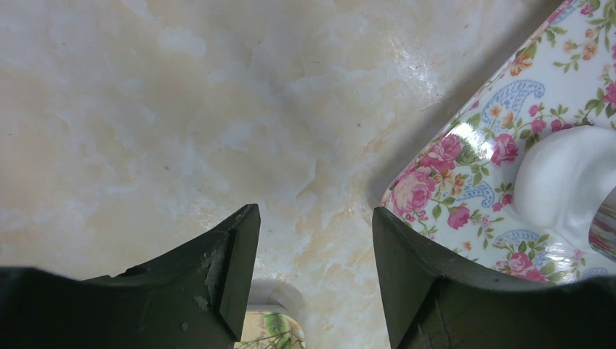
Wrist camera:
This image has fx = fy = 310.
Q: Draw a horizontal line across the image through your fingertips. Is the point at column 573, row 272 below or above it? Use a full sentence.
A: In the image, the point at column 573, row 272 is below the fingertips.
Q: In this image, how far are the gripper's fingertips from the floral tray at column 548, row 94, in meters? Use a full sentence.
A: The straight-line distance between the gripper tips and the floral tray at column 548, row 94 is 0.163 meters.
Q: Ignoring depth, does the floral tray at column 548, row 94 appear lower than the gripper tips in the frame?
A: No.
